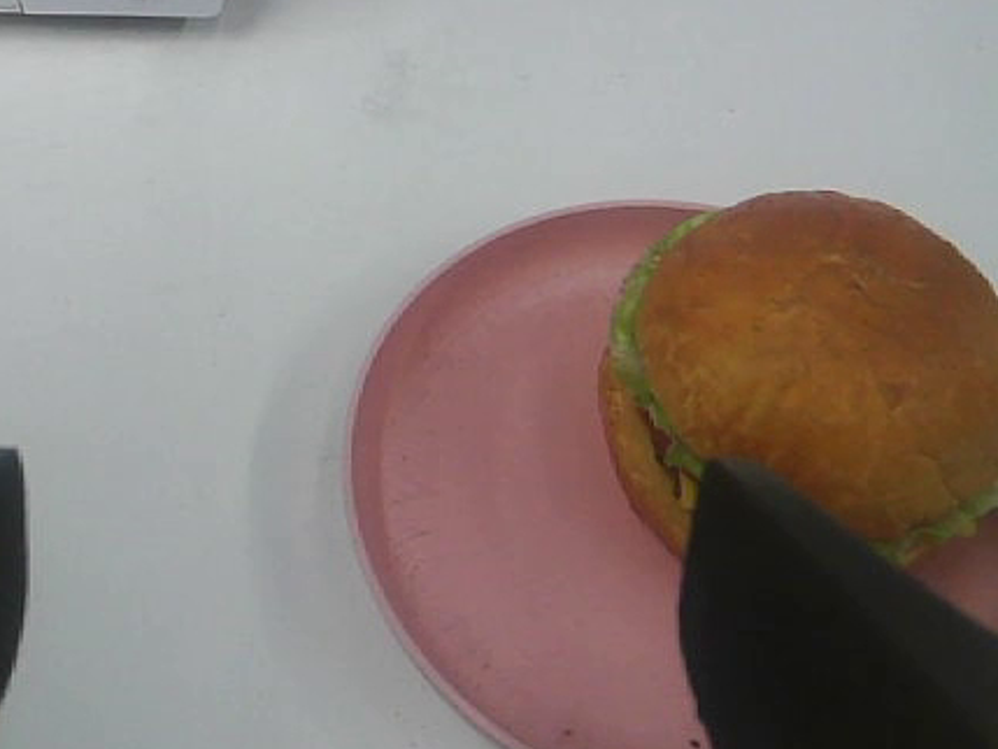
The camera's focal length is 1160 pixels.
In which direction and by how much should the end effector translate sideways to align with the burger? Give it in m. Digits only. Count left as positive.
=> -0.118
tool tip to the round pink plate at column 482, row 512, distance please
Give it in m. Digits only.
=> 0.265
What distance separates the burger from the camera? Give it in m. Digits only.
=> 0.295
